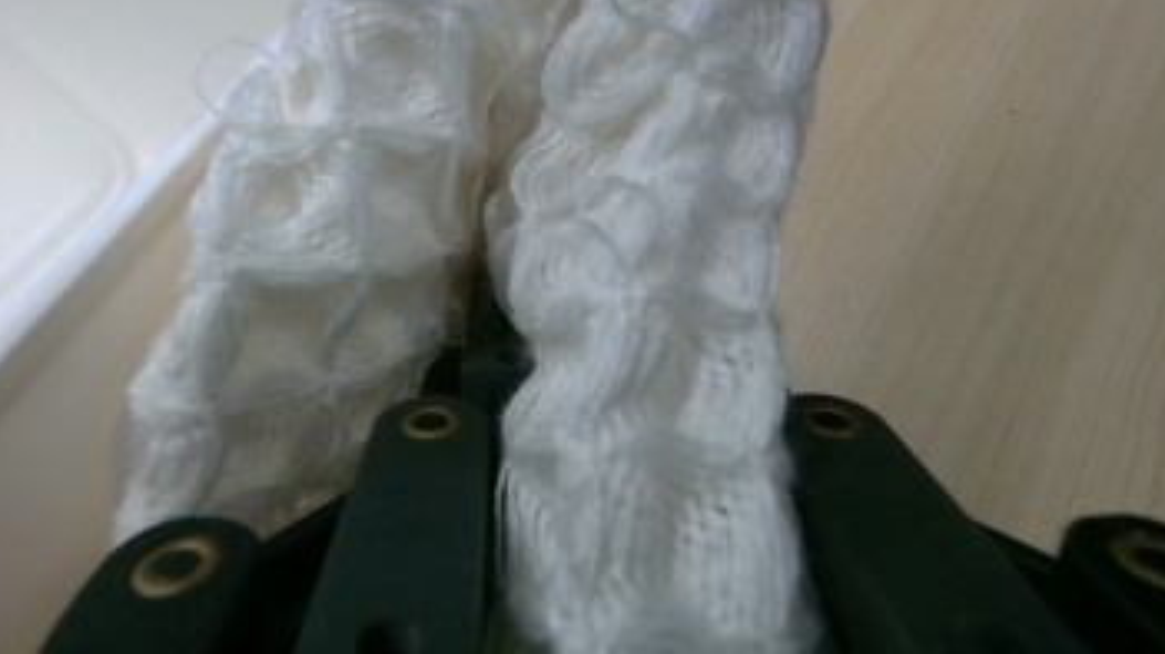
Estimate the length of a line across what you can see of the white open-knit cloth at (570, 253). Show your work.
Real span ~ 6.3 cm
Endpoints: (195, 247), (779, 257)
Span in the image = sqrt((779 - 195)**2 + (257 - 247)**2) = 584 px
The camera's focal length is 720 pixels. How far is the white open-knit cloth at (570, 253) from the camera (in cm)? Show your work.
Distance from the camera = focal length * real span / span in the image = 720 * 6.3 / 584 = 7.8 cm
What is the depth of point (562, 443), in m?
0.066
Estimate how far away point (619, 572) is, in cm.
5.9
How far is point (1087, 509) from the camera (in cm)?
15.7
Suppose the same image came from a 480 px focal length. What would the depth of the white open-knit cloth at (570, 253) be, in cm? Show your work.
Distance from the camera = focal length * real span / span in the image = 480 * 6.3 / 584 = 5.2 cm
